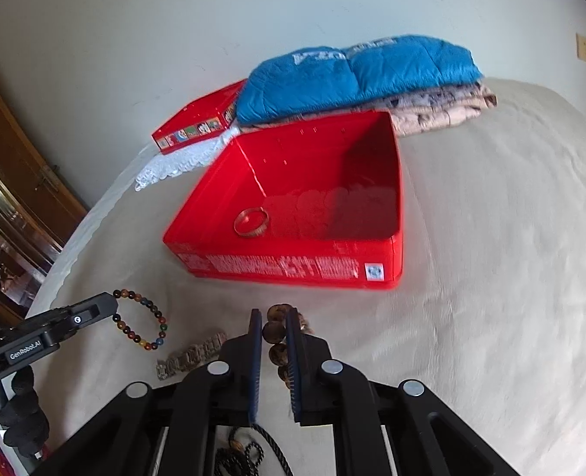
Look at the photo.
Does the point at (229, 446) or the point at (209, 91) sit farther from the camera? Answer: point at (209, 91)
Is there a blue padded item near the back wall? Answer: Yes, there is.
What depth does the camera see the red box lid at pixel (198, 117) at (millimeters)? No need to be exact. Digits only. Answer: 537
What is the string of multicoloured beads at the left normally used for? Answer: Wearing as jewellery
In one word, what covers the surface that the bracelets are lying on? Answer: Fabric
